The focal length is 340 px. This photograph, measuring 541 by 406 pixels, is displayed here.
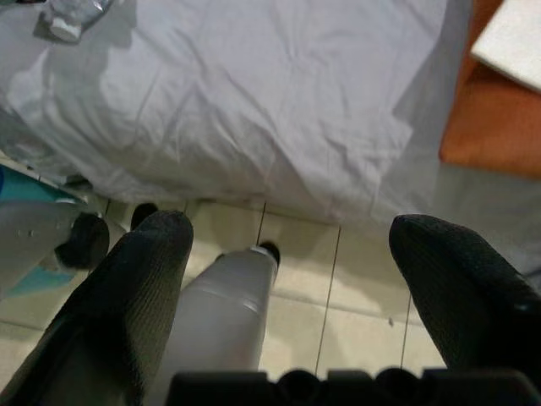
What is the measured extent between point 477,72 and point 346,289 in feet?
1.874

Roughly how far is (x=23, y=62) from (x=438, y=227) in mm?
440

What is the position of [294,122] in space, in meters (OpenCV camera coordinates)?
(0.026, -0.085, 0.377)

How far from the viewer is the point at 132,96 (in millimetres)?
369

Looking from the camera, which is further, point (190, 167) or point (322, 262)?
point (322, 262)

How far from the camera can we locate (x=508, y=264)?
0.228 ft

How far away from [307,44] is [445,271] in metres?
0.361

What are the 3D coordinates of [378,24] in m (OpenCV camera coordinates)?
(0.121, -0.198, 0.388)

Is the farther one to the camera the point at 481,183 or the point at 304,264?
the point at 304,264

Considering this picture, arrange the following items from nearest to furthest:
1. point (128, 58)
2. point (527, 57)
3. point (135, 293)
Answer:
point (135, 293) → point (527, 57) → point (128, 58)

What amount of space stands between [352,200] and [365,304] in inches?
17.84

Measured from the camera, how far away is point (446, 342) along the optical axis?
0.250 ft

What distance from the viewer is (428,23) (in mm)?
389

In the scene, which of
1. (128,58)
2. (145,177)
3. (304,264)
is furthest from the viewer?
(304,264)

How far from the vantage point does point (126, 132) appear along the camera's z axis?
386 mm

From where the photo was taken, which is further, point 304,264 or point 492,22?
point 304,264

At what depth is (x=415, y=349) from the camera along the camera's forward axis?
2.527 feet

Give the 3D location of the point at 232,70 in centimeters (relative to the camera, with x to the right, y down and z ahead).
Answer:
(-4.2, -14.0, 37.4)

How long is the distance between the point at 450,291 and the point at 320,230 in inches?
28.98

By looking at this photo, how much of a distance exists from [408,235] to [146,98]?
34.5cm

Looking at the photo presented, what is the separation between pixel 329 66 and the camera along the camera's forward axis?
381 millimetres

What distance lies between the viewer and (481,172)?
370 millimetres

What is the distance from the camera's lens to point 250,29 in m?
0.381
